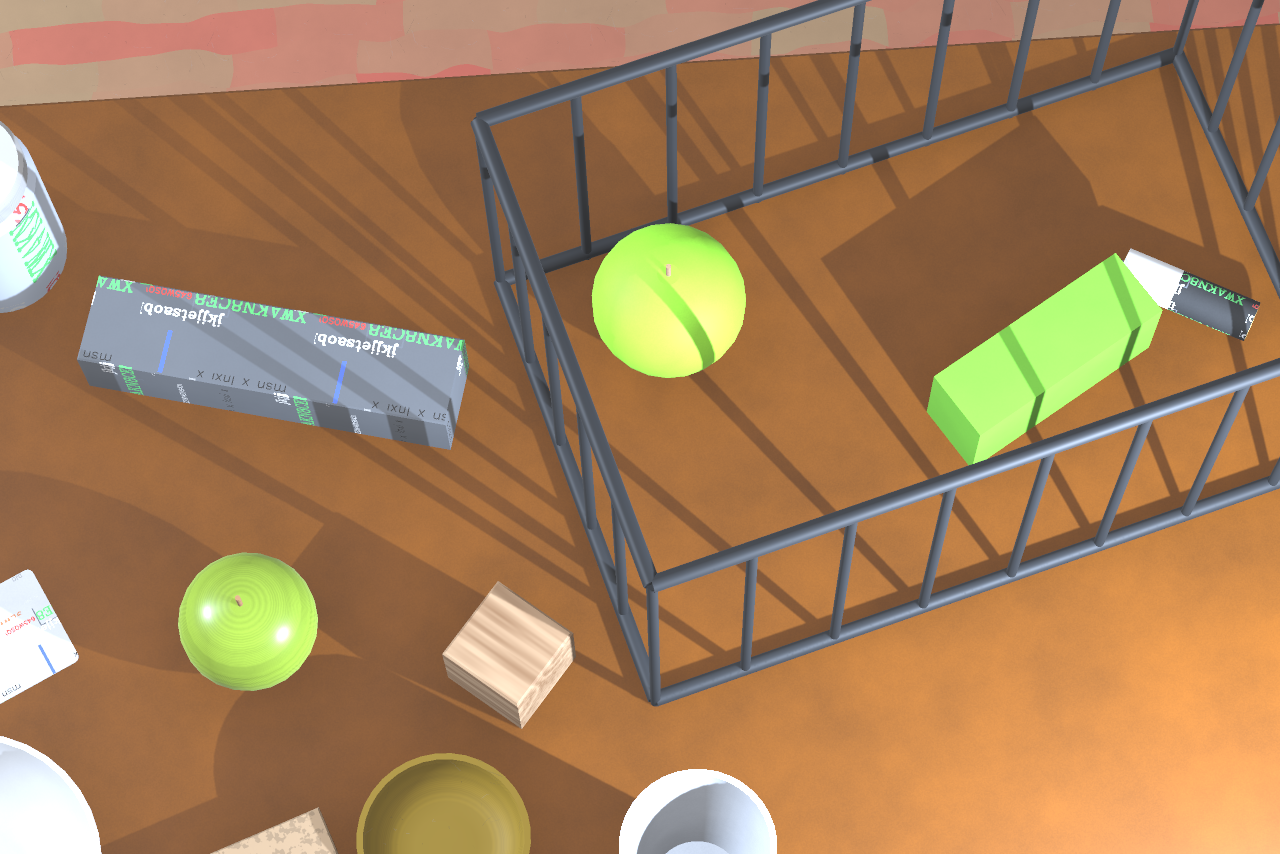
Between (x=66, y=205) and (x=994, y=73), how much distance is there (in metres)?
0.480

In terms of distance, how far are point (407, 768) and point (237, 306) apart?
0.245 m

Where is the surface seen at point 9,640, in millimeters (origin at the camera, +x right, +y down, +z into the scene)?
(-307, 104, 1630)

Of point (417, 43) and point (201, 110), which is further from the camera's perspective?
point (417, 43)

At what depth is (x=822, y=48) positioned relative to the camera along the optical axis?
2743 mm

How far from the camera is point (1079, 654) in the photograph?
1621 millimetres

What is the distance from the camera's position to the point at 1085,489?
164.9 cm

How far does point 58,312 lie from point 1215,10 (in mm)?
1341

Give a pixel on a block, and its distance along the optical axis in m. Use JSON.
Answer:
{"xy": [1043, 360], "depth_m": 1.618}

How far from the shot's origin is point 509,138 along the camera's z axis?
1716mm

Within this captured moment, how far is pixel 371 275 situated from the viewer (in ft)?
5.549

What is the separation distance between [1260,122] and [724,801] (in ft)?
1.531

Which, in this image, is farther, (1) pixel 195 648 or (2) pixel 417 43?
(2) pixel 417 43

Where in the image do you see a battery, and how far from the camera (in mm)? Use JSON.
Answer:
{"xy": [1193, 295], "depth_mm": 1660}

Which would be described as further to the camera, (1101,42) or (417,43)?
(417,43)

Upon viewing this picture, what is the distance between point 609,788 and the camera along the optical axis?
160.2 centimetres

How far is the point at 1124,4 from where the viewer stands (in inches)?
108.38

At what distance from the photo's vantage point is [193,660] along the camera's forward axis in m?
1.587

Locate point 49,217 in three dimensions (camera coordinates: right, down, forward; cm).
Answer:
(-29.0, -10.3, 164.5)
